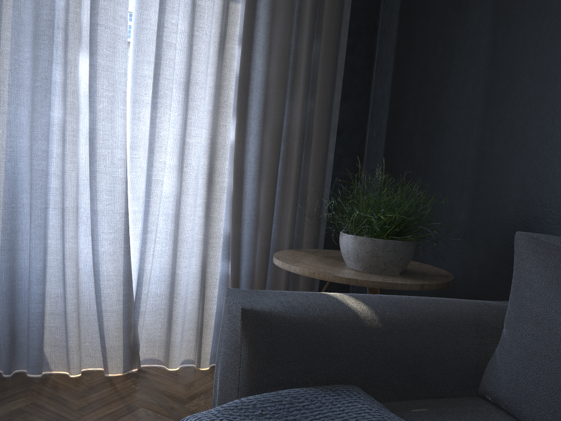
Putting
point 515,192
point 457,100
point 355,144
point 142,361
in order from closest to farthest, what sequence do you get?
1. point 515,192
2. point 457,100
3. point 142,361
4. point 355,144

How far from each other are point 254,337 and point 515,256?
587mm

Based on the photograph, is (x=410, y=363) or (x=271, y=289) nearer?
(x=410, y=363)

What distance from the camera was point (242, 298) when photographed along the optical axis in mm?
1084

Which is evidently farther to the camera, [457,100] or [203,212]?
[203,212]

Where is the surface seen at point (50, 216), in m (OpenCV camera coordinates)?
(-0.91, -0.01, 1.91)

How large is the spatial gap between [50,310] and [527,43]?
1.96m

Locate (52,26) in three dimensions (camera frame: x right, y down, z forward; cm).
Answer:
(-86, -72, 183)

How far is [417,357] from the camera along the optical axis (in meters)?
1.07

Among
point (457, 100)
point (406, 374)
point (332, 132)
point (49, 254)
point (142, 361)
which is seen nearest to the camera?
point (406, 374)

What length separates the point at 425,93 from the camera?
201cm

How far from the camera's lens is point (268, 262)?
2.18m

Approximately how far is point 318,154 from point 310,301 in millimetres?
1200

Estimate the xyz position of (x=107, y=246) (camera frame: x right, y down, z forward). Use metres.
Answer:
(-0.69, 0.11, 1.94)

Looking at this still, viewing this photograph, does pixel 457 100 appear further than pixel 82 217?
No

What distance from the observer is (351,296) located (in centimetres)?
116

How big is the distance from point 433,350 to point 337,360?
0.75ft

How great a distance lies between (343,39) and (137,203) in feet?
3.89

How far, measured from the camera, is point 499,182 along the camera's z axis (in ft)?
5.15

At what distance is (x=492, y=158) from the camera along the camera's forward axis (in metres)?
1.61

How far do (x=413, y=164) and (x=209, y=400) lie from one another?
4.15 ft

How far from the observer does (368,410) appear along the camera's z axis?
2.86 ft

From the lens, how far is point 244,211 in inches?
83.9
